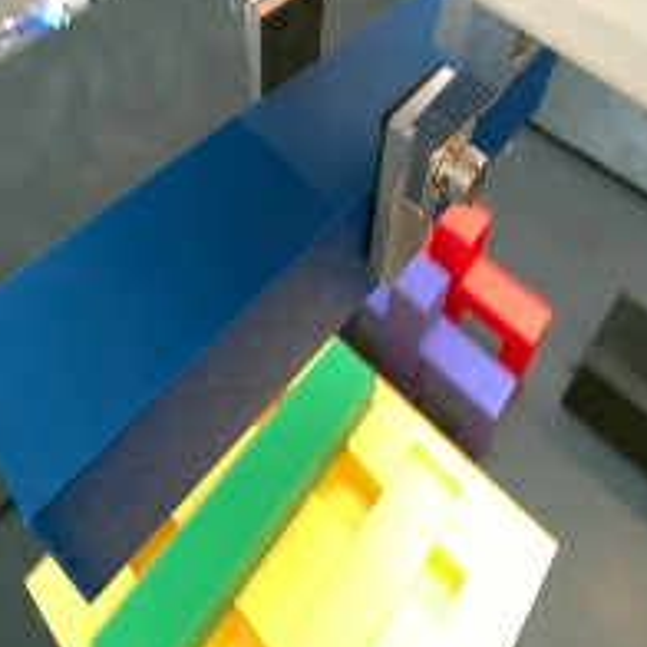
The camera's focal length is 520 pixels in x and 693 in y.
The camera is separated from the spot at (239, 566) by 29 cm.
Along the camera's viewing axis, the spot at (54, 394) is 10 cm out.
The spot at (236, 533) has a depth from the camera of 29 cm.
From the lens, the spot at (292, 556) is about 32 cm away.
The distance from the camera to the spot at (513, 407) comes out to 43 cm.
